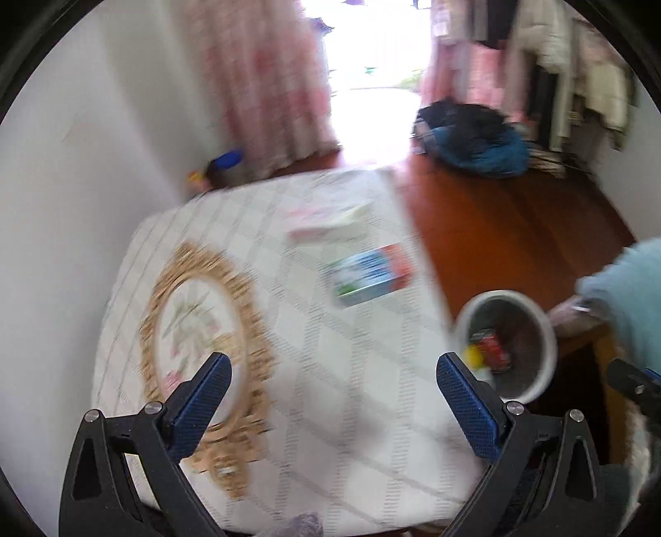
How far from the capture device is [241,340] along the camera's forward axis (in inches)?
11.57

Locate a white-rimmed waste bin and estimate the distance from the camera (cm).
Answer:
[545,331], 39.6 cm

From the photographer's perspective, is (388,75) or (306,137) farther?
(388,75)

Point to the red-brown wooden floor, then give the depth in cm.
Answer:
(517, 223), 90.0 cm

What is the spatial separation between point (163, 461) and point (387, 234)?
0.360 m

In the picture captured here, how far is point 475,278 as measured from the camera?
2.585 ft

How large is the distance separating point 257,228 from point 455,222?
83.4 centimetres

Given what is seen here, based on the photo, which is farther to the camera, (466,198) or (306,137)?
(306,137)

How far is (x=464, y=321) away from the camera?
445 mm

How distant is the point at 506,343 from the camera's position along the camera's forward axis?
0.521m

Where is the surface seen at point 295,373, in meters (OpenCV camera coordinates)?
(-0.042, 0.104, 0.268)

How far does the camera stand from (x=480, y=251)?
84.4cm

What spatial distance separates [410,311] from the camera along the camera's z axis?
11.56 inches

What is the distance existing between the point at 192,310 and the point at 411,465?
34.2 cm

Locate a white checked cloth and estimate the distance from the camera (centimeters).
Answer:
(331,413), 24.1 centimeters

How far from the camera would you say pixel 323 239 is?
0.363 metres

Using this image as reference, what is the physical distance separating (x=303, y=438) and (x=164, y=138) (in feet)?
3.961

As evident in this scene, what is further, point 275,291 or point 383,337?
point 275,291

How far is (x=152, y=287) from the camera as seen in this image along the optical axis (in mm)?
354

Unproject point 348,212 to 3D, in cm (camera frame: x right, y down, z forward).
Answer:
(2.2, -9.4, 34.4)
